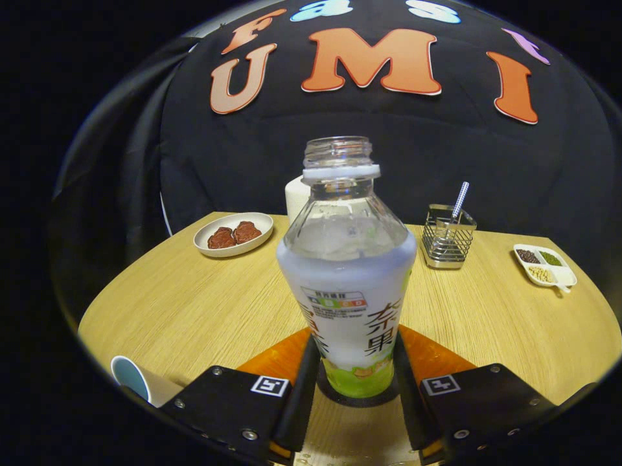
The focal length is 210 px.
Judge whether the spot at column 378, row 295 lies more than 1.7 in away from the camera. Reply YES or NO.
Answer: YES
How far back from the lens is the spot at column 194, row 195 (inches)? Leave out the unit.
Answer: 32.6
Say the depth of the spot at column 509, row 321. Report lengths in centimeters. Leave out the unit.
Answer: 16.5
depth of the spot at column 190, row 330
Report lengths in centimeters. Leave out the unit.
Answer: 24.6
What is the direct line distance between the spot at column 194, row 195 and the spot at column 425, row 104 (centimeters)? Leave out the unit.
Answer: 91.7
